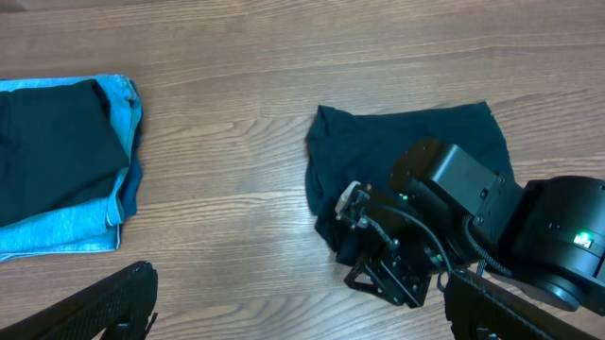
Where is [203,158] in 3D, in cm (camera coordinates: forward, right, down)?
(50.0, -16.3, -2.0)

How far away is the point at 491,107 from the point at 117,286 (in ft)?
2.006

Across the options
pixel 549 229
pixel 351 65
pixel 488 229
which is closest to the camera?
pixel 549 229

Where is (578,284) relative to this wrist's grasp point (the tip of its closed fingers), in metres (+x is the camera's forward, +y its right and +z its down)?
(0.095, 0.172, 0.038)

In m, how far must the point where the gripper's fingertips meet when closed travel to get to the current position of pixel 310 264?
0.388

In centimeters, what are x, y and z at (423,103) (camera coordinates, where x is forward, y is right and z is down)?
(53.4, 21.0, -11.7)

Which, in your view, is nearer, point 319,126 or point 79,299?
point 79,299

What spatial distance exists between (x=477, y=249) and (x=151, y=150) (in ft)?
1.556

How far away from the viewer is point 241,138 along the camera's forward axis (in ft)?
1.671

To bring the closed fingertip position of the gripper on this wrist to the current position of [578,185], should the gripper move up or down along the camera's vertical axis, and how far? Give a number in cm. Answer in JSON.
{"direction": "up", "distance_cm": 2.4}

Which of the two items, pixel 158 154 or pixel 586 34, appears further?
pixel 586 34

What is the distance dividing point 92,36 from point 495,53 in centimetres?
73.3

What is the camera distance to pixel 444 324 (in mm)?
454

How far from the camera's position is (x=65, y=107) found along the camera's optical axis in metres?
0.380

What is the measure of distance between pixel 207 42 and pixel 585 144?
686 mm

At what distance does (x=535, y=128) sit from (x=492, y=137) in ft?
0.303

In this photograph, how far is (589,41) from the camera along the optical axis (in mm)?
574

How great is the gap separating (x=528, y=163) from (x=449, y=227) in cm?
36.8

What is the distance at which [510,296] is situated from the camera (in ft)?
0.237

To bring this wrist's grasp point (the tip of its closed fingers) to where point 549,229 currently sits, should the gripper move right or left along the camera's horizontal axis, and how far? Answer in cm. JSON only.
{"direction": "right", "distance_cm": 16.5}

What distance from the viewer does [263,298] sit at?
45.4 cm

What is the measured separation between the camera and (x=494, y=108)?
537 millimetres

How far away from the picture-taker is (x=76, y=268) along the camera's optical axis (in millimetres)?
455

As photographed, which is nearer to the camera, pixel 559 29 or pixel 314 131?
pixel 314 131

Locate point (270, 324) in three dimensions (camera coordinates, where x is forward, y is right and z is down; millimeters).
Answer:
(446, -48, 225)

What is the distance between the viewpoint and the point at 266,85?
0.532 m

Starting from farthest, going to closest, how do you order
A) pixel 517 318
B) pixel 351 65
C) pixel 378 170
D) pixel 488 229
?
pixel 351 65 > pixel 378 170 > pixel 488 229 > pixel 517 318
